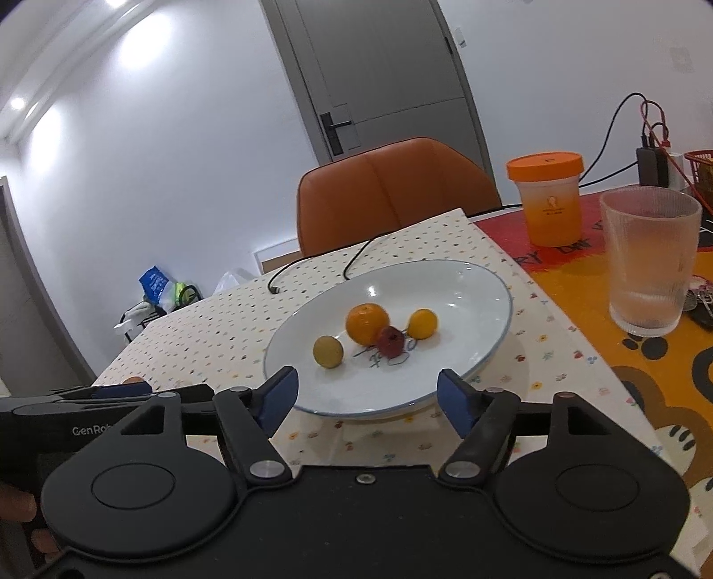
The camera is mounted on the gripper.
Question: Is the small orange fruit near x=365, y=322 over 2 cm wide?
(1) No (2) Yes
Answer: 2

Question: Taking the orange-lidded jar as the fixed target, in which direction, right or left, must the green fruit near x=328, y=350 travel within the frame?
(1) left (2) right
Answer: 2

Question: Across the image, toward the small orange fruit near x=365, y=322, which way does the orange-lidded jar need to go? Left or right?
(1) left (2) right
Answer: 1

